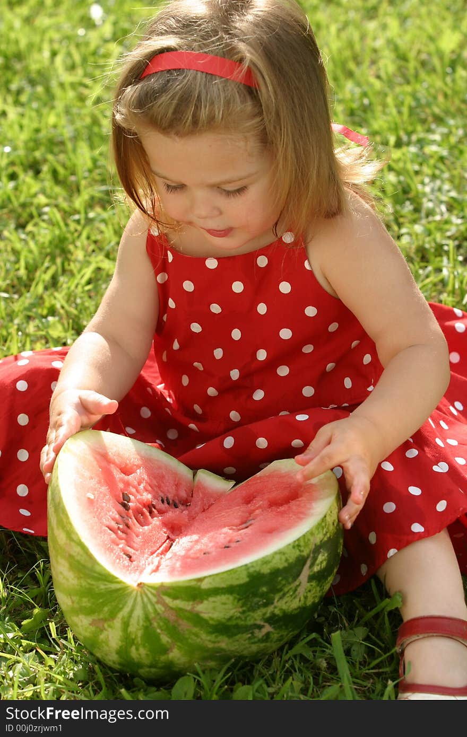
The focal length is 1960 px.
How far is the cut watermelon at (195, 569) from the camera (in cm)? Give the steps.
Edge pixels: (47, 542), (343, 542)
True size ≈ 21.4 cm
Size in the image = 343 - 47 = 296 px
Depth = focal length * true size / size in the image = 1960 * 21.4 / 296 = 141.7 cm
